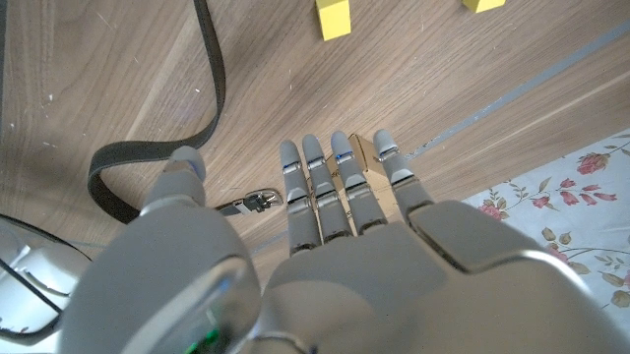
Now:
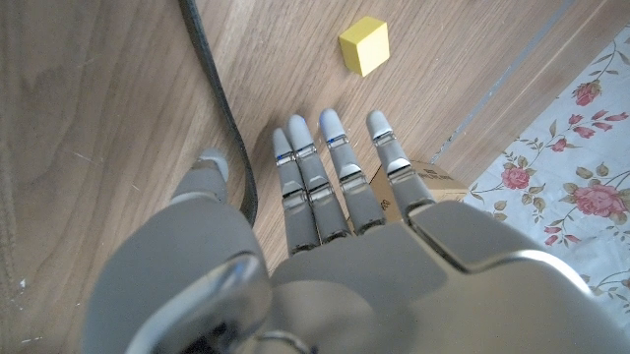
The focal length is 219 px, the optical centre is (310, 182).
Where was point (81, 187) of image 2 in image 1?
[98, 41]
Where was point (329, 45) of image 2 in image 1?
[307, 3]
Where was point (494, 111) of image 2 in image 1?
[480, 138]
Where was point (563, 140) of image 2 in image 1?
[547, 198]
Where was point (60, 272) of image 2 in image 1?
[75, 101]
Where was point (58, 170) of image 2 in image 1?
[84, 21]
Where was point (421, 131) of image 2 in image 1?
[394, 123]
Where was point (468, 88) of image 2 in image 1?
[449, 101]
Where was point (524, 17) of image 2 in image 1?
[521, 51]
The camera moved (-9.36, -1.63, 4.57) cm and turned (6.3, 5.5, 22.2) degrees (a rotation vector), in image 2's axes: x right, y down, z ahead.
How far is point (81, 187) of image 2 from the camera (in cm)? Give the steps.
Same point in image 1: (98, 41)
Lens distortion: small, but non-square pixels can throw off triangulation
Depth ~ 15.3 cm
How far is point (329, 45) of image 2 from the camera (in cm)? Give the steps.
Same point in image 1: (307, 3)
Lens distortion: small, but non-square pixels can throw off triangulation
Depth ~ 17.6 cm
